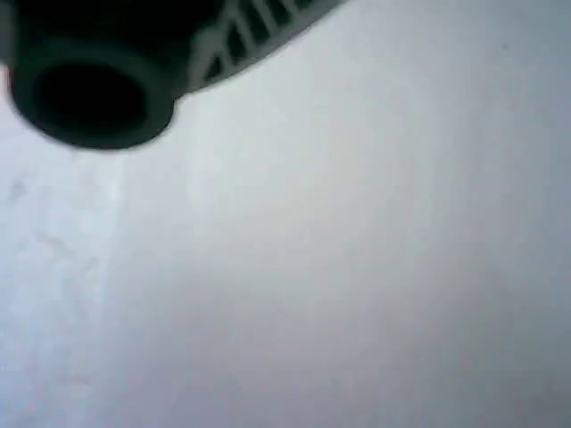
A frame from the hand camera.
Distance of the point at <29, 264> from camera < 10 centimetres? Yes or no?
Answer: no
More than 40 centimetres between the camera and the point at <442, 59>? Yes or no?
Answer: no
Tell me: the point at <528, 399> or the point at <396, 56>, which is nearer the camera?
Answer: point at <396, 56>
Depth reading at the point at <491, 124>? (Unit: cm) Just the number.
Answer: 20.1
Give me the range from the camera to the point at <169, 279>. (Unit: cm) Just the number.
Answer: 21.4
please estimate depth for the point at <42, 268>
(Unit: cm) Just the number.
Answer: 21.3
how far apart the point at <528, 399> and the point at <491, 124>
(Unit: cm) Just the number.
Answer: 15.7
